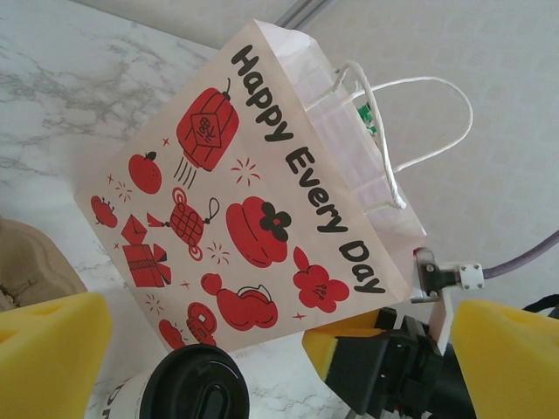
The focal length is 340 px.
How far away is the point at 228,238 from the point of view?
27.4cm

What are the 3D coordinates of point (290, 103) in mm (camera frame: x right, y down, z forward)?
(8, -66, 215)

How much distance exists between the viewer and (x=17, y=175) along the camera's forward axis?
1.061 ft

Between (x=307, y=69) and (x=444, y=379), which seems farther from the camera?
(x=307, y=69)

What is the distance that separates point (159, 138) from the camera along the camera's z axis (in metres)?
0.273

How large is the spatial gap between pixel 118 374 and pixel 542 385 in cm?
34.5

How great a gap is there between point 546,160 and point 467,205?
0.133 m

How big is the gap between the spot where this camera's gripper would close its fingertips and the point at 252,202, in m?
0.162

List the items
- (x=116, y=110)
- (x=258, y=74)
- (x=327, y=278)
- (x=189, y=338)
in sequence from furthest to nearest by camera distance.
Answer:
(x=116, y=110) → (x=189, y=338) → (x=327, y=278) → (x=258, y=74)

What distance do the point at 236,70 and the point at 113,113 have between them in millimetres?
285

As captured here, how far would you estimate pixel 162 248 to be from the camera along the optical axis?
31.6 centimetres

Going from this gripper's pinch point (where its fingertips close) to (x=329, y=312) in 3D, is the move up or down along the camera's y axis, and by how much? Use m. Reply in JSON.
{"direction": "down", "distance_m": 0.048}

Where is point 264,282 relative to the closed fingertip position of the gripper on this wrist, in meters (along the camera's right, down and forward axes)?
(-0.012, 0.029, 0.175)

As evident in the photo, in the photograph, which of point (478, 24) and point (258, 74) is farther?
point (478, 24)

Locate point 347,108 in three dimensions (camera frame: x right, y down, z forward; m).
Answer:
(0.063, -0.091, 0.311)

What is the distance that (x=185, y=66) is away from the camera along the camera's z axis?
1.949 feet

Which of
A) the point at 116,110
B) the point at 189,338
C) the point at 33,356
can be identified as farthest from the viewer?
the point at 116,110

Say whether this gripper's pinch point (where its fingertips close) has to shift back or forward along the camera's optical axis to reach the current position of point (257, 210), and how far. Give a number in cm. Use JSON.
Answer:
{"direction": "forward", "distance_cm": 15.7}

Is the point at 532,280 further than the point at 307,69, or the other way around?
the point at 532,280

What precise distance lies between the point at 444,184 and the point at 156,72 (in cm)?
53.1

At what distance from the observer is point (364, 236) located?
220 millimetres

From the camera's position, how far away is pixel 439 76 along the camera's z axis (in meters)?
0.605

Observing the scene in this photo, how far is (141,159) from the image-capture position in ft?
0.952

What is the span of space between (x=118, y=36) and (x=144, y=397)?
0.494 m

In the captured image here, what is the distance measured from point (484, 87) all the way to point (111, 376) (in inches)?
26.26

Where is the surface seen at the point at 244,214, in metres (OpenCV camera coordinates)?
(-0.026, 0.005, 0.259)

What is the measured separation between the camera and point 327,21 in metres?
0.703
